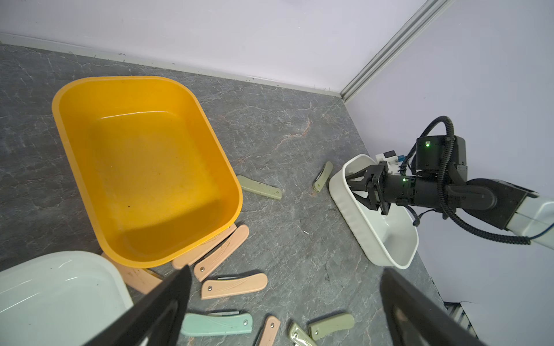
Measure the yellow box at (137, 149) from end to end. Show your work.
True size ~ 26.7 cm
Edges: (102, 77), (193, 262)
Size in the image = sqrt((193 - 102)**2 + (262 - 77)**2) = 206 px
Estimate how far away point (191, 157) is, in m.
0.34
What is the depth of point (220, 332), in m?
0.26
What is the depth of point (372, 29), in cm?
56.0
